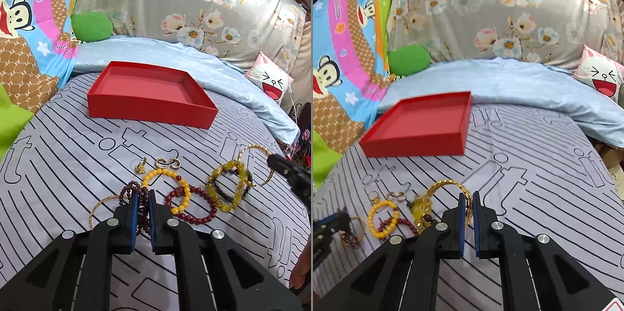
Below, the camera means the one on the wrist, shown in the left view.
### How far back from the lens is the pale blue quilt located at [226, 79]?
Approx. 576 mm.

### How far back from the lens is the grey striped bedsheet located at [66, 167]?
Approx. 171 mm.

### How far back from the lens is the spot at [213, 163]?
Approx. 236 mm.

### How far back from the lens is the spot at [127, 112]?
Approx. 248 mm.

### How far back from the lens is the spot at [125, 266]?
Approx. 116 mm.

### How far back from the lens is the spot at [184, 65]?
Approx. 529 mm.

